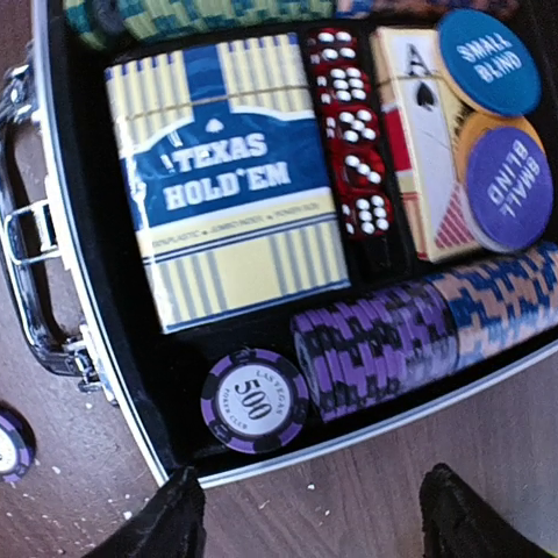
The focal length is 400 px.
Compute the distance along the gripper's forward axis from the finger tips to the metal handle at pixel column 64, row 357. Give it in m. Format: JSON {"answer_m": 0.033}
How far laterally do the gripper fingers have to travel to be aligned with the metal handle at pixel column 64, row 357? Give it in m. Format: JSON Count right as positive. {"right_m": -0.086}
